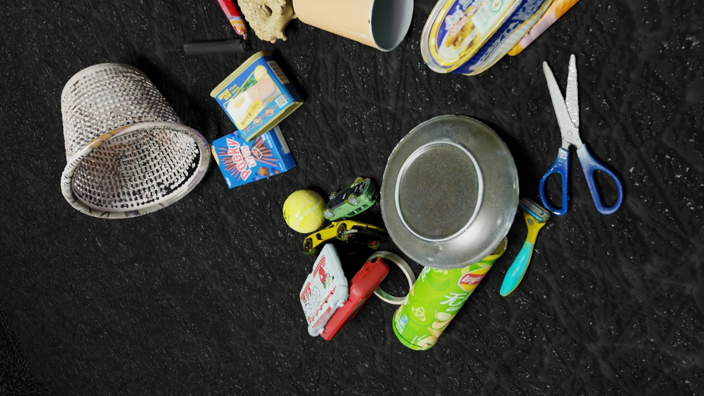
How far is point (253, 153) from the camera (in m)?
0.79
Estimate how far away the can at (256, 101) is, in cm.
70.1
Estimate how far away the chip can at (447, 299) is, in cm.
65.7
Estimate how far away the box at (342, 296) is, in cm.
75.6
